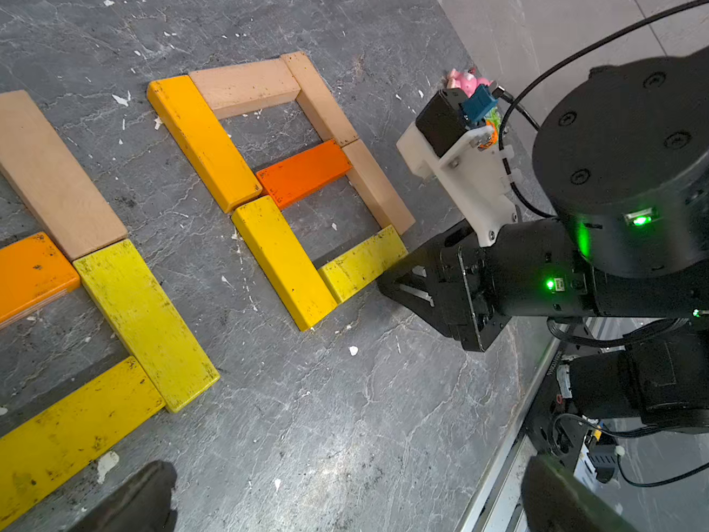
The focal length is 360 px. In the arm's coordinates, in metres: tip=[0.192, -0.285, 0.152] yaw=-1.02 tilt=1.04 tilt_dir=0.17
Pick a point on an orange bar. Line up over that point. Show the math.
Orange bar: at (314, 168)
Spot straight below the gripper: (218, 479)
Error right in the picture ≈ 0.038 m
Error up in the picture ≈ 0.209 m
Picture right, in the arm's axes = (cos(yaw), sin(yaw)) = (cos(-1.02), sin(-1.02)) = (0.523, -0.852)
Picture up, in the arm's axes = (-sin(yaw), cos(yaw)) = (0.852, 0.523)
Move = error right × picture right + error up × picture up = 0.038 × (0.523, -0.852) + 0.209 × (0.852, 0.523) = (0.198, 0.077) m
Target = tip + move = (0.192, -0.285) + (0.198, 0.077) = (0.390, -0.208) m
Length of the move = √(0.198² + 0.077²) = 0.212 m
Lined up before the move (within 0.02 m)? 0.212 ≥ 0.02, so no
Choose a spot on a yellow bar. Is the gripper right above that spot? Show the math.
Yellow bar: at (120, 283)
Spot straight below the gripper: (218, 479)
Error right in the picture ≈ -0.069 m
Error up in the picture ≈ 0.087 m
Picture right, in the arm's axes = (cos(yaw), sin(yaw)) = (cos(-1.02), sin(-1.02)) = (0.523, -0.852)
Picture up, in the arm's axes = (-sin(yaw), cos(yaw)) = (0.852, 0.523)
Move = error right × picture right + error up × picture up = -0.069 × (0.523, -0.852) + 0.087 × (0.852, 0.523) = (0.038, 0.104) m
Target = tip + move = (0.192, -0.285) + (0.038, 0.104) = (0.230, -0.181) m
Length of the move = √(0.038² + 0.104²) = 0.111 m
Lined up (within 0.02 m)? 0.111 ≥ 0.02, so no
